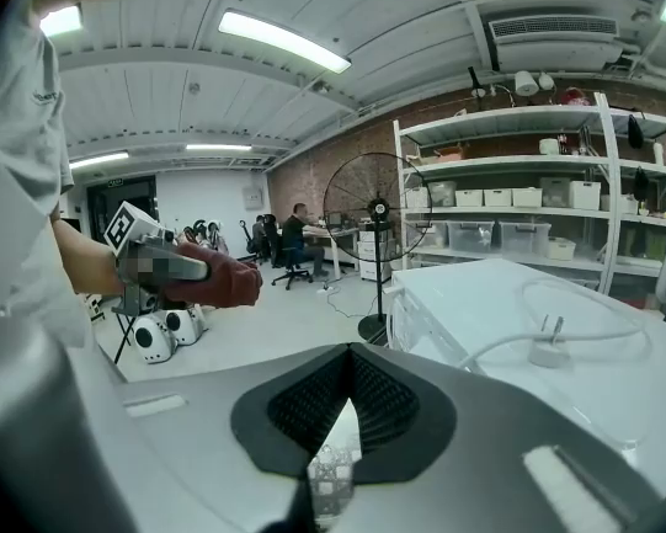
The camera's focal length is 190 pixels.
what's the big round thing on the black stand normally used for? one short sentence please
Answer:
it's a fan, used to blow air and keep people cool.
The spot near [490, 307] to the point at [284, 170], how far in m?
Answer:
5.07 m or so.
distance camera the point at [225, 179]
Use m.
Answer:
Its depth is about 4.39 m.
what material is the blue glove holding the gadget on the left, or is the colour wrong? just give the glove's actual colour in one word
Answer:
red
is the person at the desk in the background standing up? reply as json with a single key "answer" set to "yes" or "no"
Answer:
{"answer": "no"}
